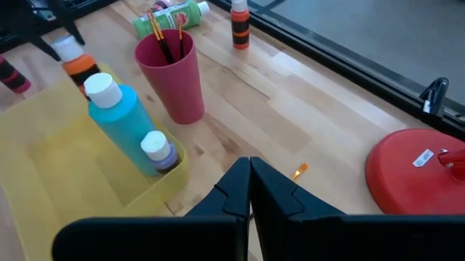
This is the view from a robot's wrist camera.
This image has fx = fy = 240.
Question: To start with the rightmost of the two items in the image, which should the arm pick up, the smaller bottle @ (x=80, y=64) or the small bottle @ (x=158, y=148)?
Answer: the small bottle

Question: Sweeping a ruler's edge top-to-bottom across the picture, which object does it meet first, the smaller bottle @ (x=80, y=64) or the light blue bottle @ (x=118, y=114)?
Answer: the smaller bottle

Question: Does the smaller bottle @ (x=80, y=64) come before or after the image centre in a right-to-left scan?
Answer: after

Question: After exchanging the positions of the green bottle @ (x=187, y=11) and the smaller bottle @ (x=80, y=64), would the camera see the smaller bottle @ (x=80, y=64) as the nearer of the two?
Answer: no

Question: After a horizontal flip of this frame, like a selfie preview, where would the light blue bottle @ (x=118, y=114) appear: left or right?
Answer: right

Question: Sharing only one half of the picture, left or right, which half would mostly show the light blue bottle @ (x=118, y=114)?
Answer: left

